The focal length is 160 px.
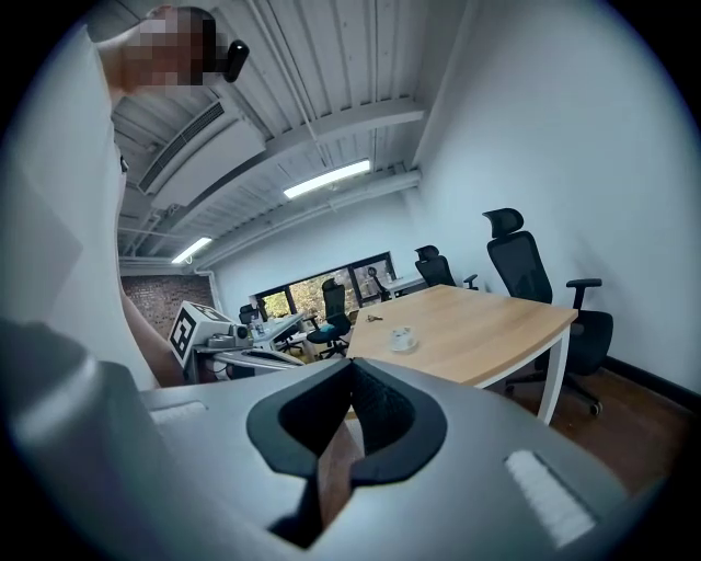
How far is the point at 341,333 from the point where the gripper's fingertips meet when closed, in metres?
2.162

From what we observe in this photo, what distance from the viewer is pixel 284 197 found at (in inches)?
115.24

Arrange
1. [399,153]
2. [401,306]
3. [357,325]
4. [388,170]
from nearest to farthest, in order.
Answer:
[357,325]
[401,306]
[399,153]
[388,170]

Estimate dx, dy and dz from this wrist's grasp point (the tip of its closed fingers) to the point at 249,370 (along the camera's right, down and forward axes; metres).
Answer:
(-0.101, 0.042, 0.037)

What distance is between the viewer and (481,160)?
113.2 cm

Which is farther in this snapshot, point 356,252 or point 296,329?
point 356,252

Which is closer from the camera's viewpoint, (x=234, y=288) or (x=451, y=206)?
(x=451, y=206)

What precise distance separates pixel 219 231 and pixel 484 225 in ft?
15.612

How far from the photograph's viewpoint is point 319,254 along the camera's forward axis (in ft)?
11.449

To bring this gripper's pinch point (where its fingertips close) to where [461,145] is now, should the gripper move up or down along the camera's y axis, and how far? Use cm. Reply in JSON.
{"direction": "up", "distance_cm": 147.1}

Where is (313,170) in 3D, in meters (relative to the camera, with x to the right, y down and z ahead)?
(-0.650, -1.809, 2.412)

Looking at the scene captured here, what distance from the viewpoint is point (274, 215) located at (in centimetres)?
318.5

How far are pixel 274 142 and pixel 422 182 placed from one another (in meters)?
2.320

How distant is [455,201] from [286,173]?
2513 millimetres

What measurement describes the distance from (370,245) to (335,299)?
1559 mm

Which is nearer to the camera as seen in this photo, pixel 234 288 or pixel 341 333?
pixel 341 333

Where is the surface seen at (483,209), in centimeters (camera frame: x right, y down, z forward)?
(136.3, -73.3, 139.6)

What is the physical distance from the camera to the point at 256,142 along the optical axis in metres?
1.239

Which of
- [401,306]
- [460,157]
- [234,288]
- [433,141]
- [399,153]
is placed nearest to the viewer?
[401,306]

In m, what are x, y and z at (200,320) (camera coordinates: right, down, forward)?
(-0.182, 0.049, 0.154)

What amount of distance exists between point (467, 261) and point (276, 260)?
3663mm

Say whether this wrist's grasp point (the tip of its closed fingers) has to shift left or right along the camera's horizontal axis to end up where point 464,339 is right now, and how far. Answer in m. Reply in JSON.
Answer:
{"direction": "right", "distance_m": 0.382}

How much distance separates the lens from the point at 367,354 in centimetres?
61.2

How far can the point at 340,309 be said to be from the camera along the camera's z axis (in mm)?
2282

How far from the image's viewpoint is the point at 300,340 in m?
3.098

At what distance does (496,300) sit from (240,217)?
408.3cm

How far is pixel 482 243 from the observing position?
1.598m
